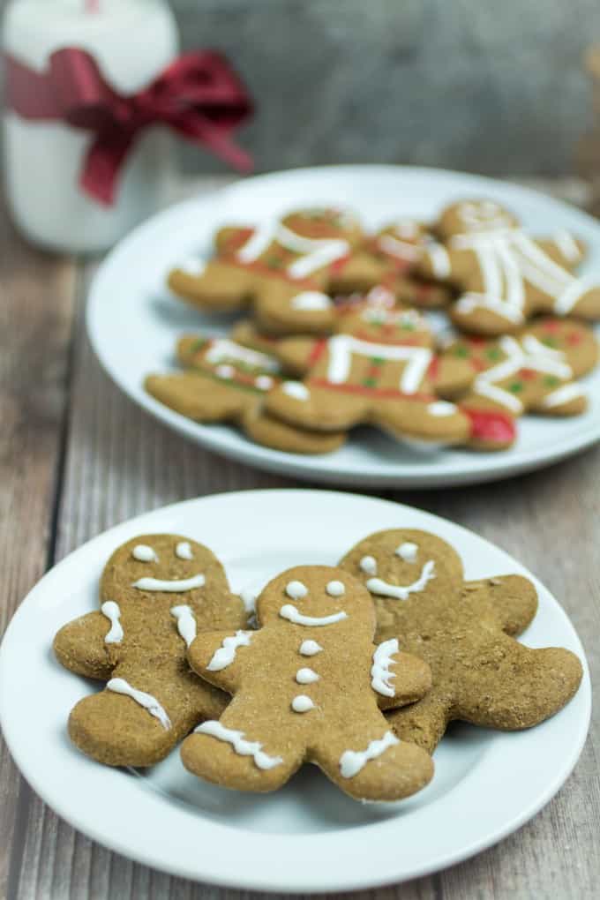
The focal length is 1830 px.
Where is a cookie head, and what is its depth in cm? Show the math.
Location: (162, 572)
Endpoints: (102, 574), (223, 570)
Span in the image = √((223 - 102)² + (574 - 570)²) = 121 px
Physical span ≈ 3.8 cm
Depth = focal length · physical span / span in the image = 1830 · 3.8 / 121 = 57.5 cm
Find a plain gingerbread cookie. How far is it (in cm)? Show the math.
Location: (310, 693)
Endpoints: (199, 634), (431, 768)
Span in the image = √((431 - 199)² + (768 - 634)²) = 268 px
Physical span ≈ 7.8 cm
Depth = focal length · physical span / span in the image = 1830 · 7.8 / 268 = 53.3 cm
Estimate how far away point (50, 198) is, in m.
0.854
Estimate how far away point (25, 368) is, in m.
0.779
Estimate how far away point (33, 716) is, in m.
0.531
